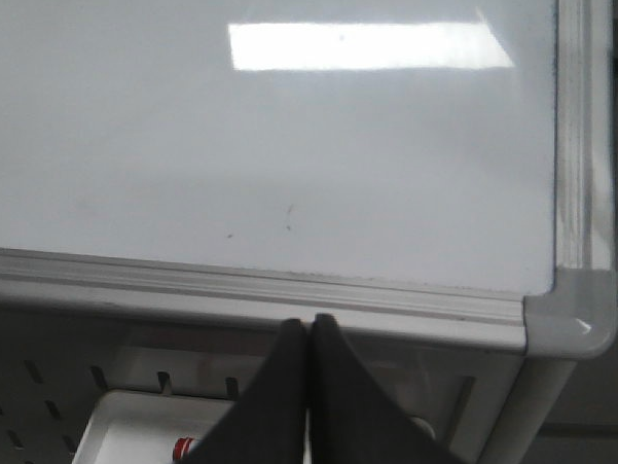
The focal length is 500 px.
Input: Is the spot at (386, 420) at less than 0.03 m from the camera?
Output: no
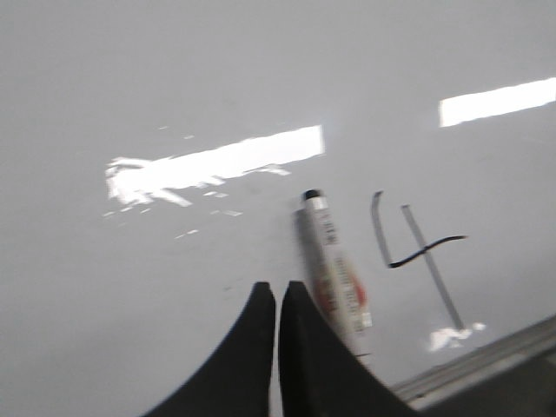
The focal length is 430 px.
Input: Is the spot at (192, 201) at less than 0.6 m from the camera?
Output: yes
